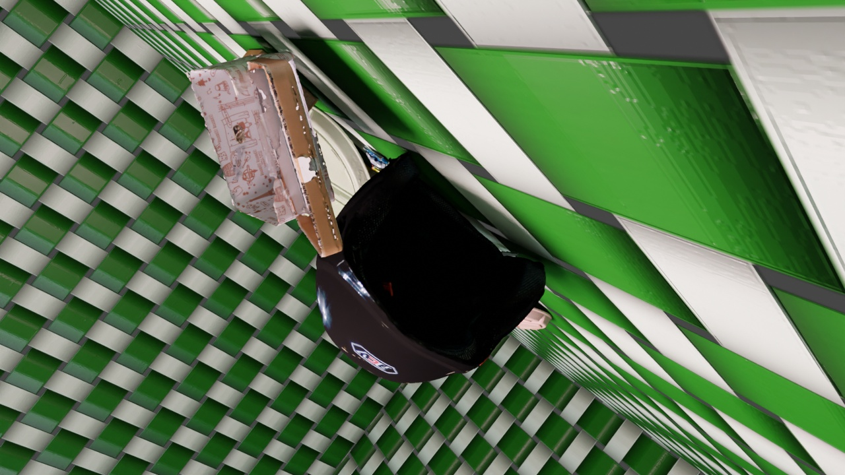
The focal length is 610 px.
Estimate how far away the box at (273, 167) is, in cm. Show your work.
Endpoints: (249, 55), (322, 257)
True size ~ 22.4 cm
Size in the image = sqrt((322 - 249)**2 + (257 - 55)**2) = 215 px
Distance = focal length * true size / size in the image = 610 * 22.4 / 215 = 63.6 cm
